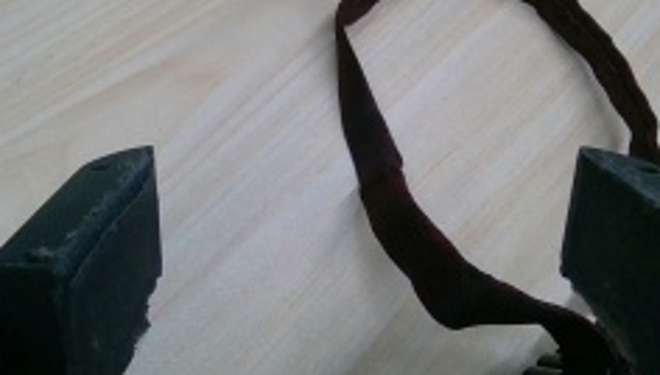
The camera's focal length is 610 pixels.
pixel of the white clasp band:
no white clasp band visible
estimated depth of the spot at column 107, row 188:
8.3 centimeters
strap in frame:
yes
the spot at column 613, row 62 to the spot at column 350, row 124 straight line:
9.6 centimeters
